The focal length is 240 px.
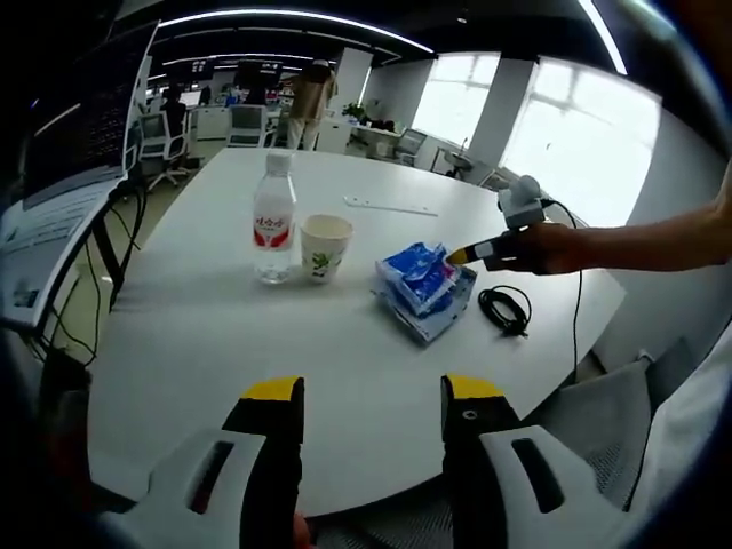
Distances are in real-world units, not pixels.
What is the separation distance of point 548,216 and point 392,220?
2.371 m

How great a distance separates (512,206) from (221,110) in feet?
17.783

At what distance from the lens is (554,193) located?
6.490 ft

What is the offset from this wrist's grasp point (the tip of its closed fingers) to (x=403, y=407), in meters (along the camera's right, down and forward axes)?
(0.034, 0.091, 0.100)

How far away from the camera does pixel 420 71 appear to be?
367.3cm

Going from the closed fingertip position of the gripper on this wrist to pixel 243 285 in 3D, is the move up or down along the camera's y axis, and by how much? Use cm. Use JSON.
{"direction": "up", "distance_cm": 3.4}

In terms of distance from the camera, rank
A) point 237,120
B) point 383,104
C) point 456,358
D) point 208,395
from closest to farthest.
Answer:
point 208,395 → point 456,358 → point 237,120 → point 383,104

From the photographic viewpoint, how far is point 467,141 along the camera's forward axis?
9.647 feet

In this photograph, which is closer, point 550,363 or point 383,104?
point 550,363

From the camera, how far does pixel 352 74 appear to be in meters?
4.388

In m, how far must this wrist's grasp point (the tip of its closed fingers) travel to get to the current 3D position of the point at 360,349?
0.153

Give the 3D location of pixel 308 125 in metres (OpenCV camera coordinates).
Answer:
(-0.717, -1.631, 2.253)

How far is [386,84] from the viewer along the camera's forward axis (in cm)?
473.7

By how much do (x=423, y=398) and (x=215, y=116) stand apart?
5548mm

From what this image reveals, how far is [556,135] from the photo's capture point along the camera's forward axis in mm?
1773

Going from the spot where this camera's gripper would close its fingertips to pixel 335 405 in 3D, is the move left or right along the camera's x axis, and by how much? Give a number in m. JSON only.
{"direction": "left", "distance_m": 0.034}

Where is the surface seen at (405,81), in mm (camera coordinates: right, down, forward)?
(717, -4236, 4107)

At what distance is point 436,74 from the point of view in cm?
331.9

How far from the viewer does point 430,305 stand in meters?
0.334

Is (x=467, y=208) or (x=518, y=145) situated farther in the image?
(x=518, y=145)

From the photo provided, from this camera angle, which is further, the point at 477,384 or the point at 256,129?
the point at 256,129

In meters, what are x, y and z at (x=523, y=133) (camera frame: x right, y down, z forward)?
(1.822, -1.693, 2.156)

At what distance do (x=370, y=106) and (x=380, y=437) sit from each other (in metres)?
6.852

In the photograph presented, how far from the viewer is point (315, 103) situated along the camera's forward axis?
204.7 centimetres

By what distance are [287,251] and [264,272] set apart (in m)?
0.046

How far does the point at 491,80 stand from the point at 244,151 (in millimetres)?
3575

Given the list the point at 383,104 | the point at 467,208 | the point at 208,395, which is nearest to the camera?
the point at 208,395
